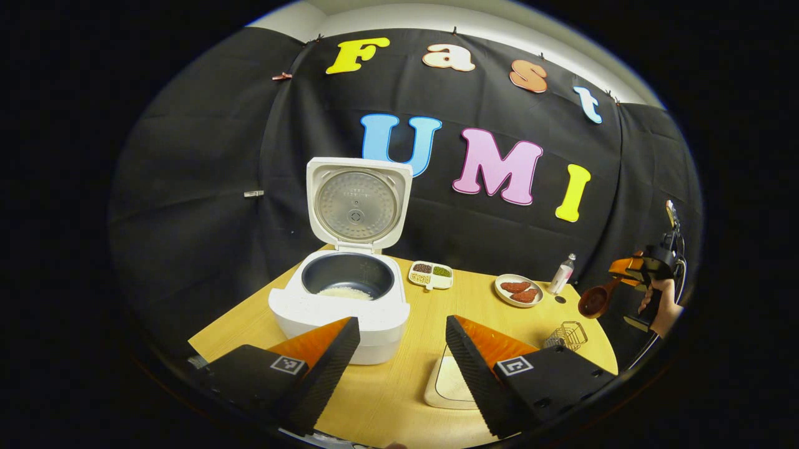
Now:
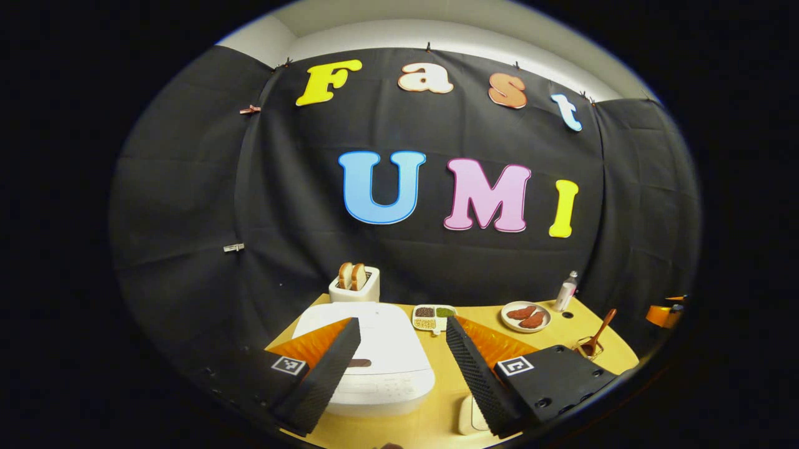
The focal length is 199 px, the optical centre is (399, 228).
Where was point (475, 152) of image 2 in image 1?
[490, 125]
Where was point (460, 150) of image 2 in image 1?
[476, 121]
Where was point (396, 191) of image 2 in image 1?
[411, 151]
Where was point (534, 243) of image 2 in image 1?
[539, 220]
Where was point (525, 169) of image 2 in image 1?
[537, 147]
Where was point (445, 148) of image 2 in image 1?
[461, 118]
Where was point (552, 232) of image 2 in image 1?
[558, 213]
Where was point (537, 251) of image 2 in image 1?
[541, 229]
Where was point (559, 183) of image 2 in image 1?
[571, 167]
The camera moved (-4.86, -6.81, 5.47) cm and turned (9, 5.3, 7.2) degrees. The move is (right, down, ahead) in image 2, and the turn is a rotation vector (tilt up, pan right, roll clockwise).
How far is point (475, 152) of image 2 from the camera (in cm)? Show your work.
In image 1: (490, 125)
Lens distortion: too large to triangulate
Estimated depth ≈ 67.2 cm
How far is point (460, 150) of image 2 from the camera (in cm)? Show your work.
In image 1: (476, 121)
Lens distortion: too large to triangulate
Estimated depth ≈ 67.8 cm
